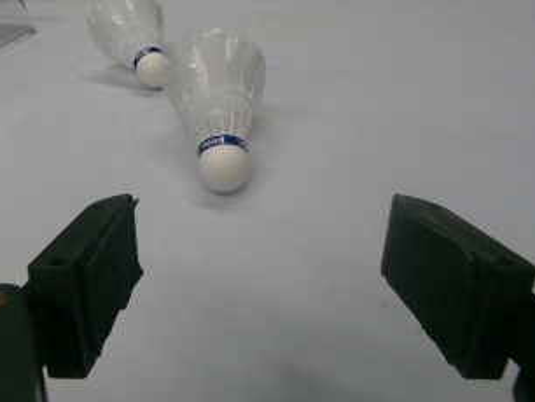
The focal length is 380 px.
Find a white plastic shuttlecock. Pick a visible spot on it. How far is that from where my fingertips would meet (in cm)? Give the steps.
Where the fingertips would meet: at (260, 231), depth ≈ 11.2 cm
White plastic shuttlecock: at (214, 76), depth ≈ 19.4 cm
Ahead = object depth − fingertip depth = 19.4 − 11.2 = 8.2 cm
Right of the fingertips ≈ -1.7 cm
Down from the fingertips ≈ -7.5 cm
Distance = √(ahead² + right² + down²) = √(8.2² + (-1.7)² + (-7.5)²) = 11.2 cm
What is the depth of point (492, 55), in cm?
26.1
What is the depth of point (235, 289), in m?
0.156
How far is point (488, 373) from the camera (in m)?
0.073
